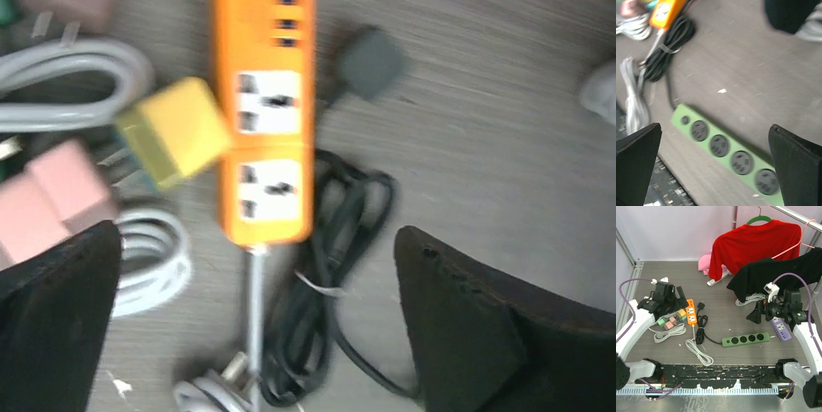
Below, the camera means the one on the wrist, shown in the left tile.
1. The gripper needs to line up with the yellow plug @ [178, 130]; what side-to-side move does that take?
3.9 centimeters to the left
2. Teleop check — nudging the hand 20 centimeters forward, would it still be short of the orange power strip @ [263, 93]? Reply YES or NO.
NO
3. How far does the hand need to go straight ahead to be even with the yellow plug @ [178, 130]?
8.3 centimeters
